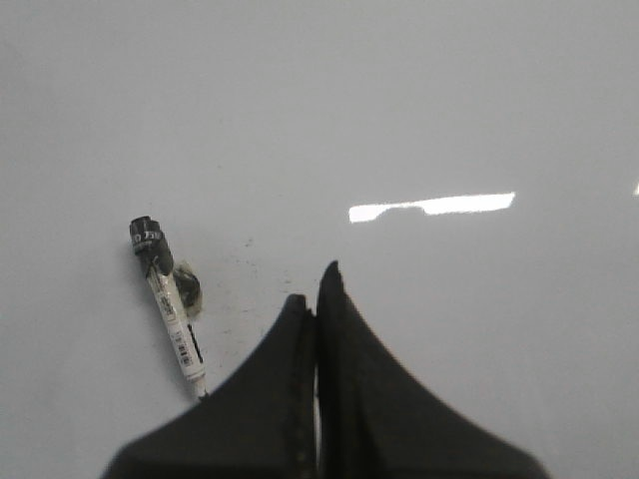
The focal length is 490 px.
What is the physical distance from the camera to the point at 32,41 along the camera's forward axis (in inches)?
14.29

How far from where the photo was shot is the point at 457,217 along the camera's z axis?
358 millimetres

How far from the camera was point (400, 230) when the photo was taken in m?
0.358

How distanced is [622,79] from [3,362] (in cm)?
49.3

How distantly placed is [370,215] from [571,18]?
0.208m

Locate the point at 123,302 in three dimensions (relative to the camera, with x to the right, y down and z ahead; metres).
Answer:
(-0.142, 0.062, 0.356)

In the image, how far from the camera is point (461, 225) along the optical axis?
358 mm

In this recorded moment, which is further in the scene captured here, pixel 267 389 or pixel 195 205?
pixel 195 205

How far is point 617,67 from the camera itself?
36.2cm

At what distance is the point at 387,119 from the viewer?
361 millimetres

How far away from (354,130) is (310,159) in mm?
39

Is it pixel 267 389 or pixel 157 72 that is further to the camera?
pixel 157 72

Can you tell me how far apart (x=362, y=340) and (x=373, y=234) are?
0.865ft

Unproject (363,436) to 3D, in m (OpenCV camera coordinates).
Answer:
(0.006, 0.030, 0.067)

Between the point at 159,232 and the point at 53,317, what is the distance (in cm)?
10.3

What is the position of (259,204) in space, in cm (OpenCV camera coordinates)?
(-4.5, -1.0, 35.9)

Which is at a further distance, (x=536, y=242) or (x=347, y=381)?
(x=536, y=242)

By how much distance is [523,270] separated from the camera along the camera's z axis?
356 mm

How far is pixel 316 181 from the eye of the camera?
0.359 metres

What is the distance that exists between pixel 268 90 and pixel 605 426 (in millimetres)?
340

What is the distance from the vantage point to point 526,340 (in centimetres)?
35.4
